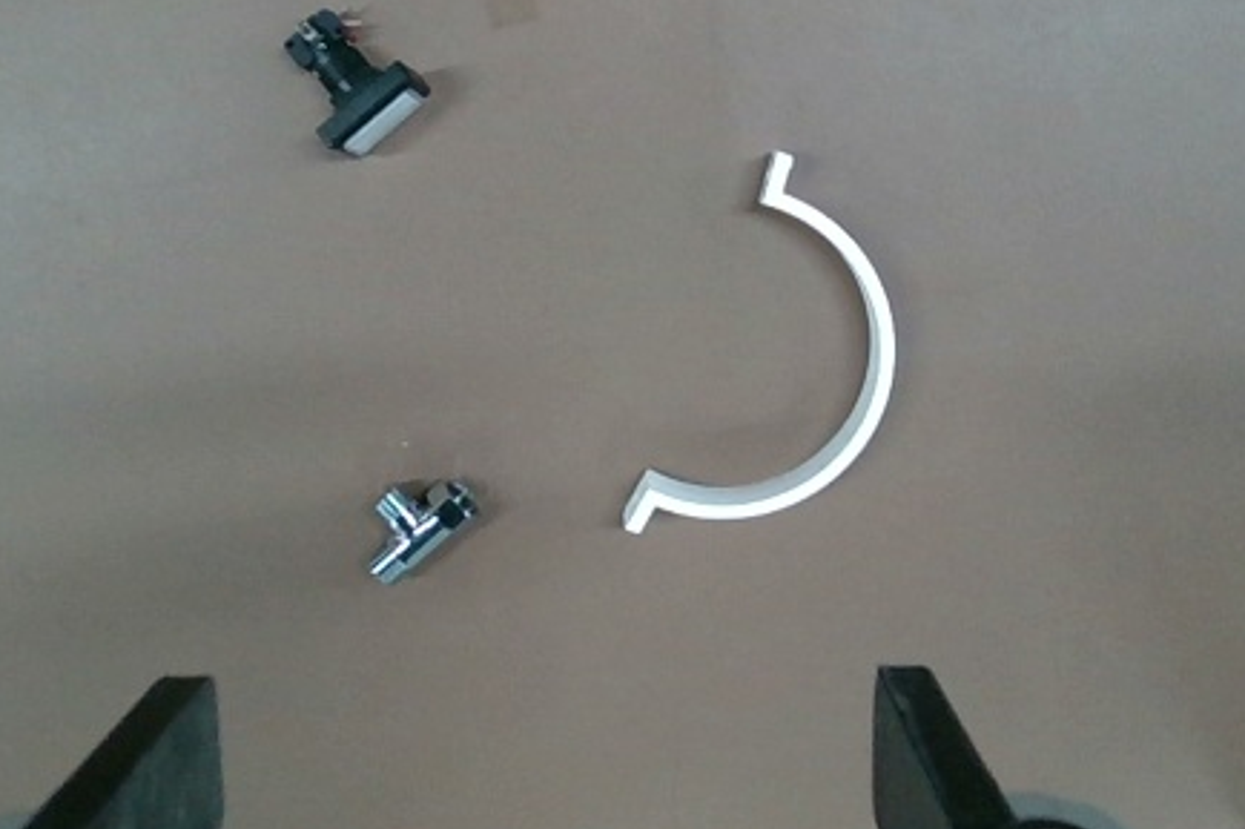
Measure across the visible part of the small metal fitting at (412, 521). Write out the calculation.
True size ≈ 3.8 cm
Edges: (386, 491), (436, 549)
Size in pixels = √((436 - 386)² + (549 - 491)²) = 77 px
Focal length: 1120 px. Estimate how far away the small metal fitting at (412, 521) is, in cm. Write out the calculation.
Depth = focal length · true size / size in pixels = 1120 · 3.8 / 77 = 55.3 cm
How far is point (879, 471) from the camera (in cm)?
54.7
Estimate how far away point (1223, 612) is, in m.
0.55
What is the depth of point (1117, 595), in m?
0.55
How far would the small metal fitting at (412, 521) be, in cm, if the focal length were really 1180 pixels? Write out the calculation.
Depth = focal length · true size / size in pixels = 1180 · 3.8 / 77 = 58.2 cm
